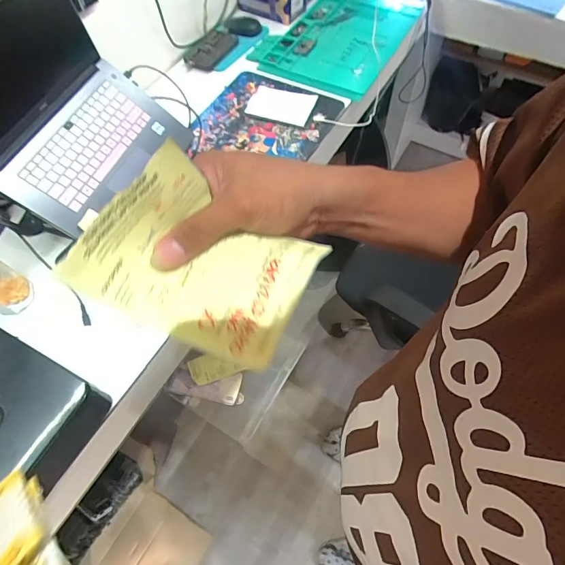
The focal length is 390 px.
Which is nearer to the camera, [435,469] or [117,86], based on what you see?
[435,469]

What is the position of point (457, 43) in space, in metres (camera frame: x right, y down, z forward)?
(0.620, -0.844, 1.377)

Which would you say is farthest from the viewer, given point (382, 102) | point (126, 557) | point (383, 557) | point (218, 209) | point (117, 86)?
point (382, 102)

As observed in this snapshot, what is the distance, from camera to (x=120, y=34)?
3.348 ft

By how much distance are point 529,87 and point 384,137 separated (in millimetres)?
763

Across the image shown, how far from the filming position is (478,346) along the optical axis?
207mm

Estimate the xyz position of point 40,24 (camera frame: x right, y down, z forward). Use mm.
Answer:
(-515, -550, 829)

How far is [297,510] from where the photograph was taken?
3.932 ft

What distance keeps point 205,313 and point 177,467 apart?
120.2 centimetres

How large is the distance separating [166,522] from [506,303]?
130.7 cm

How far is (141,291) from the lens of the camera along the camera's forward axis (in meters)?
0.254

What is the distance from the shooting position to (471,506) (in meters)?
0.192

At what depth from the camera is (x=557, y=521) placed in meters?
0.151

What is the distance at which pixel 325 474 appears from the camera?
1.217m

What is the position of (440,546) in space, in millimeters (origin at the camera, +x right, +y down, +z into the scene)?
(86, 144, 211)

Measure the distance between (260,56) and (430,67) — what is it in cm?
65.2

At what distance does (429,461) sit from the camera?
0.237 meters

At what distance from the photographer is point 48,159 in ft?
2.374

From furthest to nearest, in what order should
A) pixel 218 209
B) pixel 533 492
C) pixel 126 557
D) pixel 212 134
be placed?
pixel 126 557, pixel 212 134, pixel 218 209, pixel 533 492

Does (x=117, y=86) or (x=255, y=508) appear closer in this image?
(x=117, y=86)

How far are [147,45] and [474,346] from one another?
1.159 meters

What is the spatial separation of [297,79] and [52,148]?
637 millimetres

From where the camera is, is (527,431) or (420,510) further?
(420,510)
